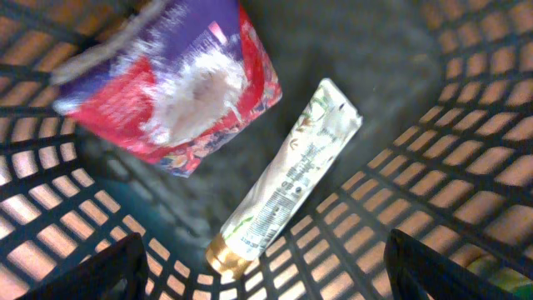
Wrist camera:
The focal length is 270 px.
(1) Relative to the hand, does the basket @ 441,187 fall on the left or right?
Solution: Right.
(2) Can you tell how far the basket @ 441,187 is from the camera? Use inches.
Solution: 8.1 inches.
